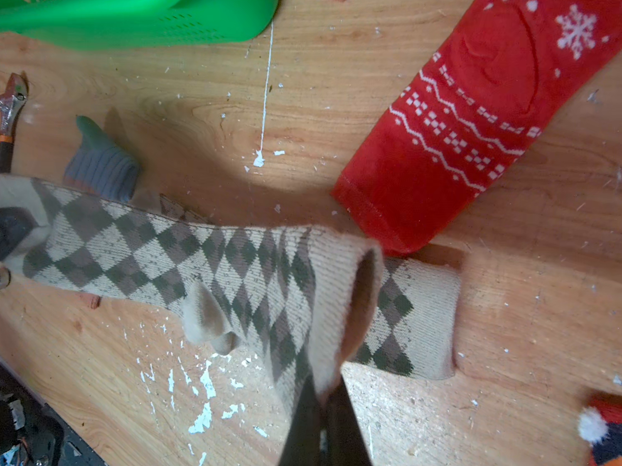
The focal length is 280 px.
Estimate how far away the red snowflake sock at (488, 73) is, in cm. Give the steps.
Real size: about 7.9 cm
Edges: (450, 35), (544, 128)
Apparent size = sqrt((544 - 450)^2 + (128 - 35)^2) = 132 px
Distance from the camera = focal length * real size / apparent size = 280 * 7.9 / 132 = 16.8 cm
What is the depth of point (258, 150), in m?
0.245
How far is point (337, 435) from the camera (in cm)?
6.8
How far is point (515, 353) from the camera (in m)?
0.166
